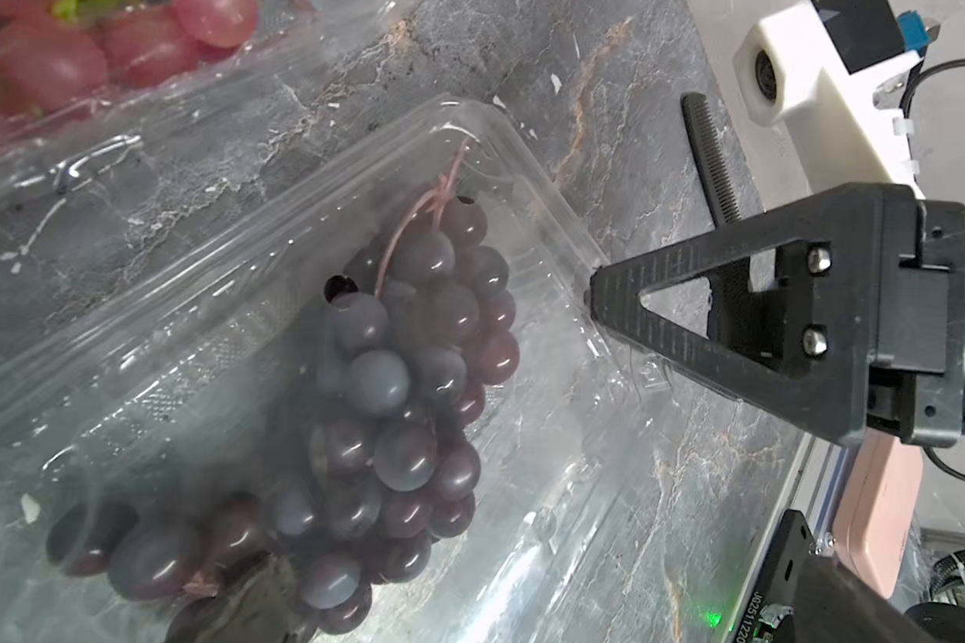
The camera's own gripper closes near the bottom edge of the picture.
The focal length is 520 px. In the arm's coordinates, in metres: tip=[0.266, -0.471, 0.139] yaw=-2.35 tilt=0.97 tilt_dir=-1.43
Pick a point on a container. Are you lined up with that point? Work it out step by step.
Container: pixel (8, 439)
Spot straight below the gripper: (322, 527)
Offset right in the picture ≈ -0.083 m
Offset up in the picture ≈ 0.027 m
Picture right, in the arm's axes = (cos(yaw), sin(yaw)) = (cos(-2.35), sin(-2.35)) = (-0.703, -0.711)
Picture up, in the arm's axes = (-sin(yaw), cos(yaw)) = (0.711, -0.703)
Move = offset right × picture right + offset up × picture up = -0.083 × (-0.703, -0.711) + 0.027 × (0.711, -0.703) = (0.078, 0.040) m
New position = tip + move = (0.266, -0.471) + (0.078, 0.040) = (0.344, -0.431) m
Length of the move = √(0.078² + 0.040²) = 0.088 m
Lined up (within 0.02 m)? 0.088 ≥ 0.02, so no
